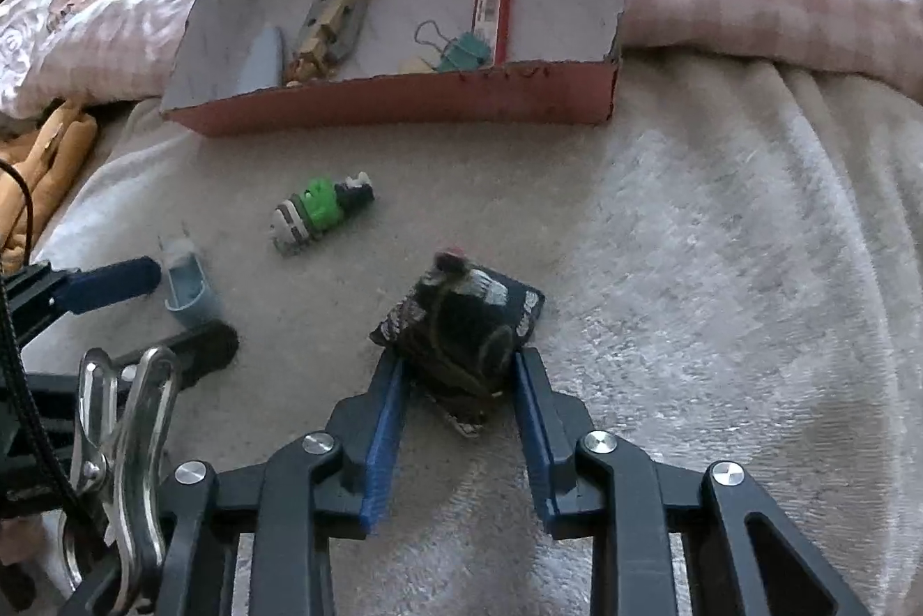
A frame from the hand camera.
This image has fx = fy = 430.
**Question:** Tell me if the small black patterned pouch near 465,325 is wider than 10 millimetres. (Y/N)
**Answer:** Y

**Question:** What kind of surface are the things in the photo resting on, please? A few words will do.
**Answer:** A soft, pale fabric blanket

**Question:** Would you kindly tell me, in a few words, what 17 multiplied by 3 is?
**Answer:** It is 51

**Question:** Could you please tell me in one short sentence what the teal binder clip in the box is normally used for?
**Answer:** It is normally used to hold sheets of paper together.

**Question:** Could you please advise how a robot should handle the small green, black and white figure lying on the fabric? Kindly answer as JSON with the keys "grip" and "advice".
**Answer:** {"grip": "gentle", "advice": "Close the jaws around its middle and lift it slowly so that it doesn't slip."}

